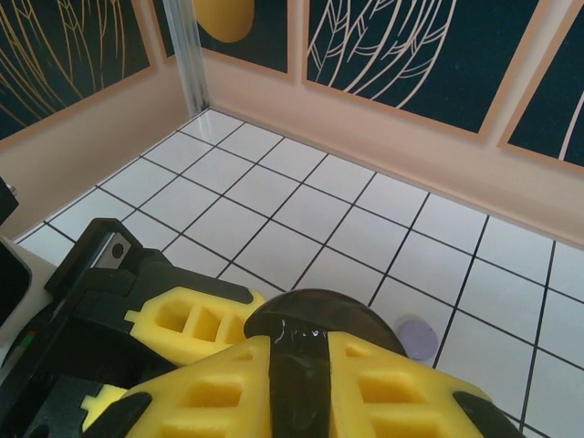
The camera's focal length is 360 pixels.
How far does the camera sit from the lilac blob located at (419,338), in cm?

44.0cm

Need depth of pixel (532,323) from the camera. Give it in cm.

46.3cm

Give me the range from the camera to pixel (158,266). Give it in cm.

12.4cm

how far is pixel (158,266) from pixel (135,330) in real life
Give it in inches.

0.9in

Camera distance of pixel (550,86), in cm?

46.0cm

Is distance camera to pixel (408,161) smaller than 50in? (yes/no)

yes

